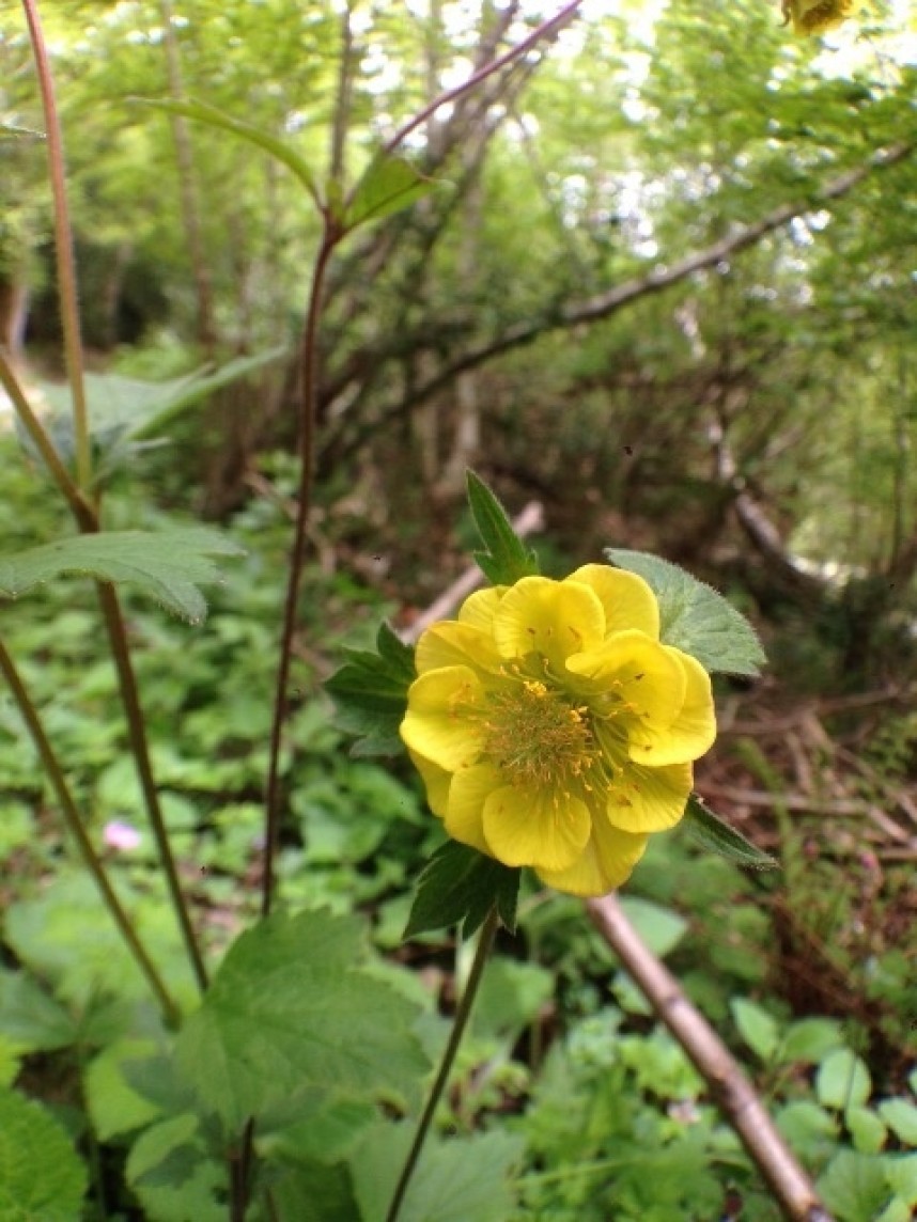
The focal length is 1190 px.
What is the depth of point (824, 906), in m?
0.193
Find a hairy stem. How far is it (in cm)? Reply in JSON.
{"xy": [146, 769], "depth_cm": 14.5}
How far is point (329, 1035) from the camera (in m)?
0.134
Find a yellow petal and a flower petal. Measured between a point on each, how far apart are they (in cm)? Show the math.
Yellow petal: at (634, 680), depth ≈ 11.0 cm
Flower petal: at (548, 620), depth ≈ 11.0 cm
Difference across the image ≈ 1.0 cm
Depth difference = 11.0 - 11.0 = 0.0 cm
Distance = sqrt(difference across the image^2 + depth difference^2) = sqrt(1.0^2 + 0.0^2) = 1.0 cm
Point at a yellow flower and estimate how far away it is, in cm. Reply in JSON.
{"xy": [558, 726], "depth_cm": 11.3}
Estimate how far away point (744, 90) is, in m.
0.182
